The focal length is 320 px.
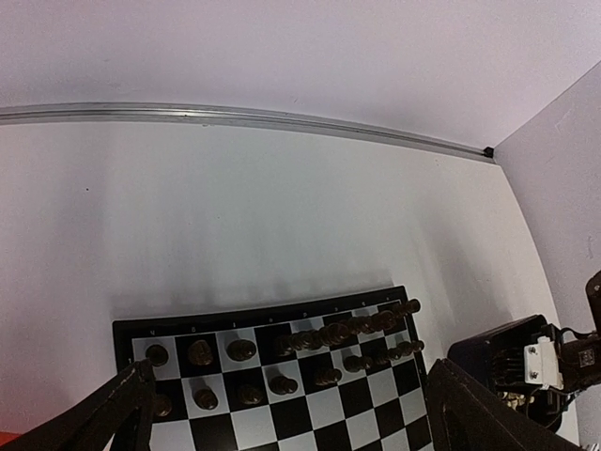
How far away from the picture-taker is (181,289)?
0.251m

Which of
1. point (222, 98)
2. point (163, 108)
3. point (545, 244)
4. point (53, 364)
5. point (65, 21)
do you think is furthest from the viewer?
point (545, 244)

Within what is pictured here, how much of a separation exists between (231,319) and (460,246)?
345 millimetres

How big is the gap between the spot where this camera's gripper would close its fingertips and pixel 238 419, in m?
0.154

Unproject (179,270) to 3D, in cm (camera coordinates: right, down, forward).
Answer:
(-9.5, 4.2, 25.8)

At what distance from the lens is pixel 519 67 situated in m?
0.395

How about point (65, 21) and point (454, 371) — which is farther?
point (65, 21)

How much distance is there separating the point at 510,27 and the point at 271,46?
337 mm

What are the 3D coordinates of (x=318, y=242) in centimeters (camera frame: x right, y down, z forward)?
(2.8, 2.3, 32.6)

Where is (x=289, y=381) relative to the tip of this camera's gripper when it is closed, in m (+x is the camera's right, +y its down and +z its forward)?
(-0.001, 0.066, 0.121)

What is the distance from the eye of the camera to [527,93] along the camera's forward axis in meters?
0.466

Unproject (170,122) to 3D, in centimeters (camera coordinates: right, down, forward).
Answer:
(-13.2, -10.6, 32.1)

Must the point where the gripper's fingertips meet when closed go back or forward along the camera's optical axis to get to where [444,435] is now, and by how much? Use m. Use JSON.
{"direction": "back", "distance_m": 0.017}

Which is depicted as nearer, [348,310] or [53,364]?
[53,364]

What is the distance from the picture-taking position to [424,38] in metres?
0.335

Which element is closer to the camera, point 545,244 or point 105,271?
point 105,271

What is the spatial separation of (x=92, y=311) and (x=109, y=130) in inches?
7.23

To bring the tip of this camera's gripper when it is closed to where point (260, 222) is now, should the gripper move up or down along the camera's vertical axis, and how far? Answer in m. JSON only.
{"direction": "up", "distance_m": 0.051}

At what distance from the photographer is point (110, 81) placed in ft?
0.965

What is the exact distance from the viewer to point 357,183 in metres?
0.387

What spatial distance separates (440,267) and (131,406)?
39.1cm

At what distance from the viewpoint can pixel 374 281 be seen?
0.331 meters

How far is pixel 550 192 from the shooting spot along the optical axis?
52.2 centimetres

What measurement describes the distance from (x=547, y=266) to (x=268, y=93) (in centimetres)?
64.6

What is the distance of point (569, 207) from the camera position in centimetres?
48.3

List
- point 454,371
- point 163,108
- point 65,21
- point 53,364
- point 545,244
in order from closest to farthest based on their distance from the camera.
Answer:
point 454,371, point 53,364, point 65,21, point 163,108, point 545,244

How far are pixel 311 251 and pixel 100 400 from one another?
26.4 cm
